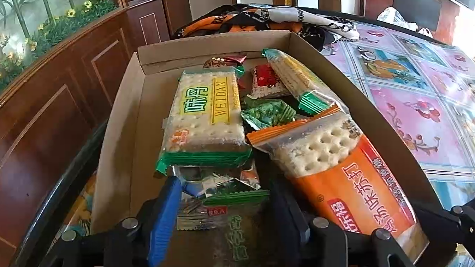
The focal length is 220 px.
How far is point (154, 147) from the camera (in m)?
0.178
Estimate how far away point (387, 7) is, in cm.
107.0
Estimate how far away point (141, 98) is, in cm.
22.9
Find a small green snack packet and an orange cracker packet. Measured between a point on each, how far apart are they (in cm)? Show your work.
Small green snack packet: pixel (261, 114), depth ~ 13.2 cm
Orange cracker packet: pixel (324, 153), depth ~ 10.6 cm
Gap across the image ~ 3.7 cm
Depth gap = 13.2 - 10.6 = 2.6 cm
Total distance = sqrt(gap across the image**2 + depth gap**2) = sqrt(3.7**2 + 2.6**2) = 4.5 cm
